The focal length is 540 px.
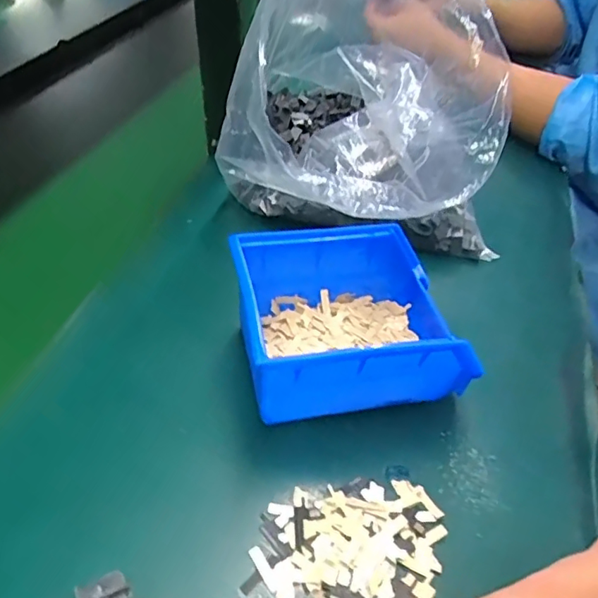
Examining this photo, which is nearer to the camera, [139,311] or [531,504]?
[531,504]

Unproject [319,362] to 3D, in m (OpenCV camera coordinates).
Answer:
(0.011, 0.033, 0.279)

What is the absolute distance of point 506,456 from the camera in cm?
32.3

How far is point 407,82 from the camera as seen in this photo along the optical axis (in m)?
0.418

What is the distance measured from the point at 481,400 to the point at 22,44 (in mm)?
1539

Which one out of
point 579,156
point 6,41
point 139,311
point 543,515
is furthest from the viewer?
point 6,41

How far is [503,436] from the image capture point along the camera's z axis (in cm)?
33.4

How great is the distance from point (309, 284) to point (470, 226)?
0.540 ft

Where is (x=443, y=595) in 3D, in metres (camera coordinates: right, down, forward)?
(0.071, 0.145, 0.263)

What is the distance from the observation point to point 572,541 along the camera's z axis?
0.288 metres

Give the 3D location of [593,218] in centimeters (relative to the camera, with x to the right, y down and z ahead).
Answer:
(40.1, -10.9, 73.4)

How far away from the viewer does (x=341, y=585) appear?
261 mm

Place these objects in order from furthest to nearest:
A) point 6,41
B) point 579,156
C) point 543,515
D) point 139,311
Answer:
point 6,41 > point 579,156 > point 139,311 > point 543,515

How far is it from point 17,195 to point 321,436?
1152 mm

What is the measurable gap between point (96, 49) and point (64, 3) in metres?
0.544

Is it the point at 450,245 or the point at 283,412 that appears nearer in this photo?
the point at 283,412

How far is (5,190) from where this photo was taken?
1.202 meters

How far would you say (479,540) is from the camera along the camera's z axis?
0.284 meters

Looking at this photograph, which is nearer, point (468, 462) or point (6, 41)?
point (468, 462)

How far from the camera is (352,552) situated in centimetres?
27.2

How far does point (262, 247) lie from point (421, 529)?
188mm

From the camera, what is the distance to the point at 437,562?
0.899 feet

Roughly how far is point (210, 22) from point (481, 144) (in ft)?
0.834
